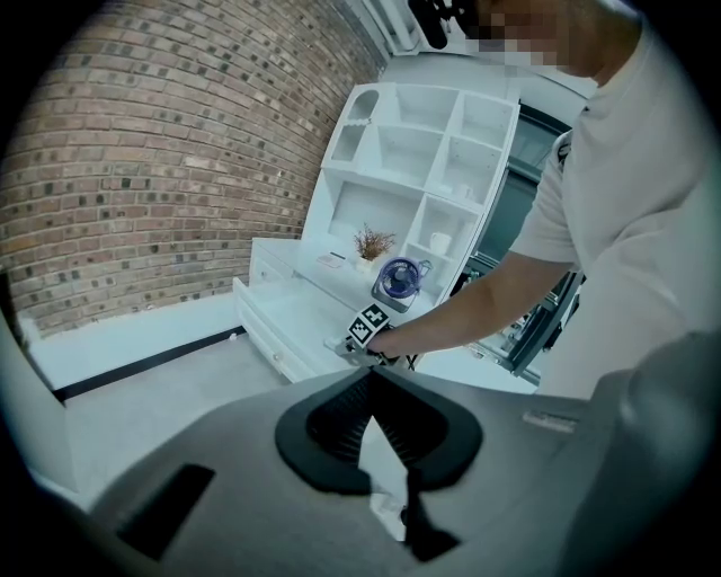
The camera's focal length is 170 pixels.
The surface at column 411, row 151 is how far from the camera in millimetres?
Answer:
906 mm.
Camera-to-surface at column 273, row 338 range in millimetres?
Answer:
412 mm.
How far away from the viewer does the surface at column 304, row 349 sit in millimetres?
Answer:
362 mm.
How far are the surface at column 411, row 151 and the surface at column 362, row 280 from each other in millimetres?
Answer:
900 mm.
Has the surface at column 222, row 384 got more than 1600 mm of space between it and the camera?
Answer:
No.
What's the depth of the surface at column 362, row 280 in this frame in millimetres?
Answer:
833 mm.
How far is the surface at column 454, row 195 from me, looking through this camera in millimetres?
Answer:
685 mm.
